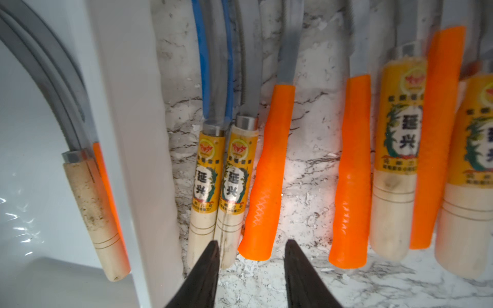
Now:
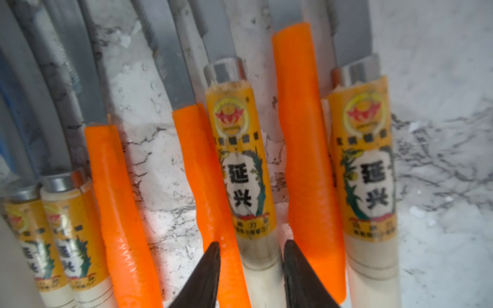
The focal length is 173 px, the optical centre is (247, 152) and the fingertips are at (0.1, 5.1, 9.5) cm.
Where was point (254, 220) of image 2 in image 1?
[413, 159]
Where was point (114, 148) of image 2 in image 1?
[291, 102]
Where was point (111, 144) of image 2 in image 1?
[290, 99]
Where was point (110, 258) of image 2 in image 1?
[256, 191]
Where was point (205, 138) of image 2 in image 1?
[367, 101]
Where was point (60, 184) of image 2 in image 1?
[250, 125]
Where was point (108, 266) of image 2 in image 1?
[252, 198]
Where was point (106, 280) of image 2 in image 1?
[245, 211]
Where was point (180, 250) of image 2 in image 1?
[301, 196]
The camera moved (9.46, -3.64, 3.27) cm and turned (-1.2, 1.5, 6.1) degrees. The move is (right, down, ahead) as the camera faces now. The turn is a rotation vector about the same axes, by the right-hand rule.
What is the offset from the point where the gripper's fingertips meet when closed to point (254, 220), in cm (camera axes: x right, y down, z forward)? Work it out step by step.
Match in image 1: (413, 159)
Lens distortion: small
Without the rotation = (413, 159) rotated by (1.2, -1.5, -6.1) degrees = (404, 138)
Shift in x = 404 - 254 = 150 px
Pixels from centre = 404 - 247 = 157 px
Depth = (focal length · move right - pixels from centre · move ahead) / shift = (173 · 9.46 - 157 · 3.27) / 150 = (1636.58 - 513.39) / 150 = 1123.19 / 150 = 7.5 cm
Right of the camera ≈ 0.3 cm
Down from the camera ≈ 2.8 cm
From the fingertips = (right, down, depth) - fingertips = (0.3, 2.8, 7.5) - (0.1, 5.1, 9.5) = (0.2, -2.3, -2.0) cm
Between the fingers? no
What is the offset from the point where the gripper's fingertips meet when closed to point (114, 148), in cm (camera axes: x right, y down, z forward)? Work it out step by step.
Match in image 1: (291, 102)
Lens distortion: small
Without the rotation = (291, 102) rotated by (1.2, -1.5, -6.1) degrees = (281, 94)
Shift in x = 281 - 114 = 167 px
Pixels from centre = 281 - 247 = 34 px
Depth = (focal length · move right - pixels from centre · move ahead) / shift = (173 · 9.46 - 34 · 3.27) / 167 = (1636.58 - 111.18) / 167 = 1525.4 / 167 = 9.1 cm
Right of the camera = (x - centre x) · depth / focal length = (114 - 247) · 9.1 / 173 = -7.0 cm
Down from the camera = (y - centre y) · depth / focal length = (148 - 152) · 9.1 / 173 = -0.2 cm
From the fingertips = (right, down, depth) - fingertips = (-7.0, -0.2, 9.1) - (0.1, 5.1, 9.5) = (-7.1, -5.3, -0.4) cm
Between the fingers? no
